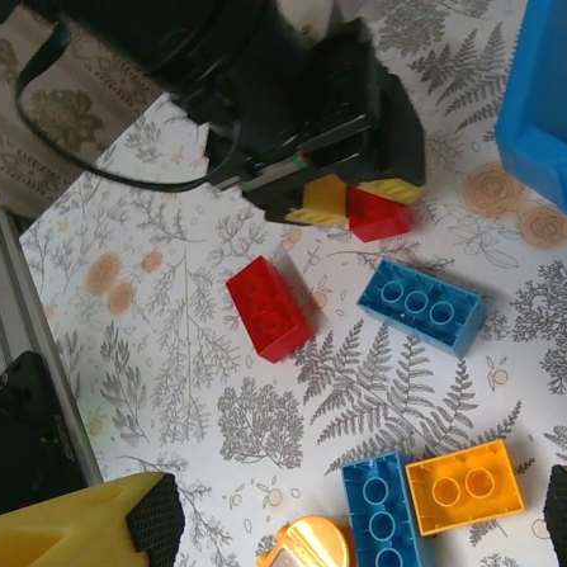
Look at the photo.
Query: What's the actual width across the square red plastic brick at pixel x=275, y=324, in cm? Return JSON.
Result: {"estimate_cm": 3.5}
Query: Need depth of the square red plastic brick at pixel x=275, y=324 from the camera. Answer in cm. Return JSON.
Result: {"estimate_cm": 30.6}
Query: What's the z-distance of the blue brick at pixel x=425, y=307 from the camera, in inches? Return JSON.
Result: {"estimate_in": 10.4}
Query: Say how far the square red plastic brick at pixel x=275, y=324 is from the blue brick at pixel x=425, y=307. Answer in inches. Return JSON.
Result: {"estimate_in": 3.8}
